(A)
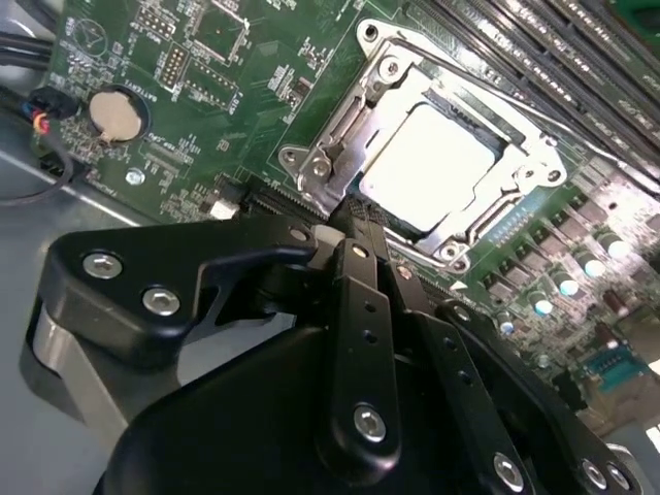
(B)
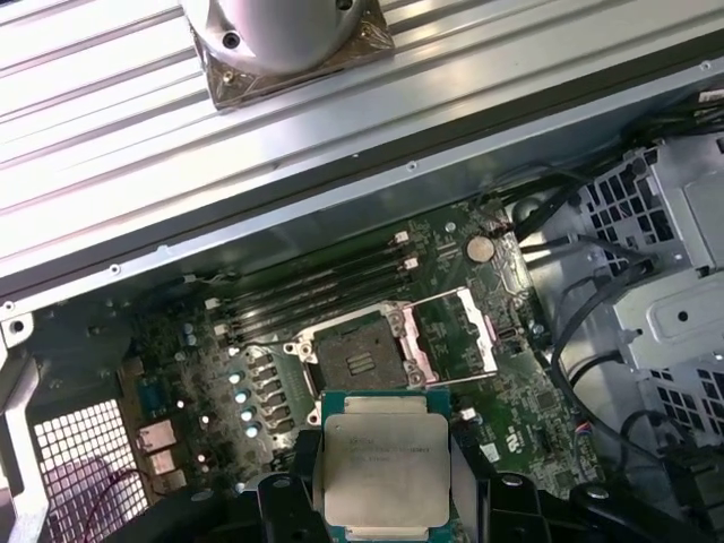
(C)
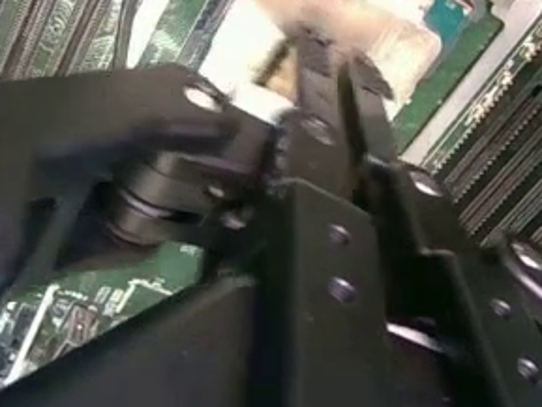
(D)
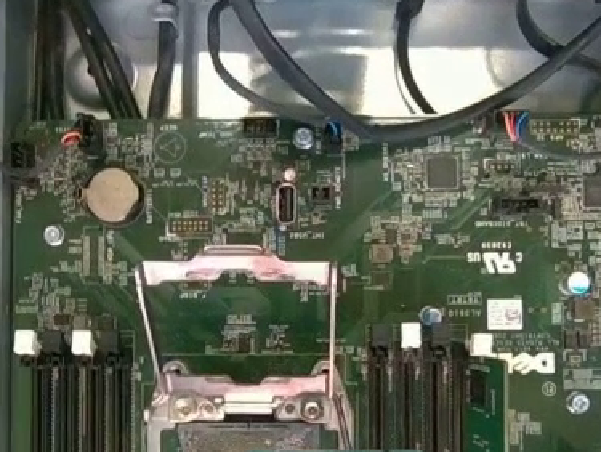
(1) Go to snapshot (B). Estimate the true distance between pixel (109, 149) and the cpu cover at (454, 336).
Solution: 0.326 m.
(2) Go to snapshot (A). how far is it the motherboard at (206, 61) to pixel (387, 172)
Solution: 0.080 m.
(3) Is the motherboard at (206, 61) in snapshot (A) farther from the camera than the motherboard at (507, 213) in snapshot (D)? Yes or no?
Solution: No.
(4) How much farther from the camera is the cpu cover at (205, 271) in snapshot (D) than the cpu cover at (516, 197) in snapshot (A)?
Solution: 0.065 m.
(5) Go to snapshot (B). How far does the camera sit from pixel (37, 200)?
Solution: 0.375 m.
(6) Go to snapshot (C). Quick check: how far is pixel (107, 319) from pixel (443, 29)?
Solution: 0.125 m.
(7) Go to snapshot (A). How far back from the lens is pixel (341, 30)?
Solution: 0.144 m.
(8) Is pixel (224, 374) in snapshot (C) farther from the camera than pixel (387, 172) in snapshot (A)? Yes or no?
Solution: No.
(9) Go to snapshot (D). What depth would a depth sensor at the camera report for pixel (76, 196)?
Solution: 0.236 m.
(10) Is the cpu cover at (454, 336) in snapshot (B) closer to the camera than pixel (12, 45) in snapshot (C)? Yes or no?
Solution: No.
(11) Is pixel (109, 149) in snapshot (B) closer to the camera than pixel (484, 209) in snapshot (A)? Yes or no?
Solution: No.
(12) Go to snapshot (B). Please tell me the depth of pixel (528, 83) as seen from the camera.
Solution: 0.370 m.
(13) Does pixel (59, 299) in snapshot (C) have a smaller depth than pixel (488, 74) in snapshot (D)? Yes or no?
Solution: Yes.
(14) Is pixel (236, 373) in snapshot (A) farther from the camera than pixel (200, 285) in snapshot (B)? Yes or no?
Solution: No.
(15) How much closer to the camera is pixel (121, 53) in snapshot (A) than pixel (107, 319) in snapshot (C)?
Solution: 0.065 m.
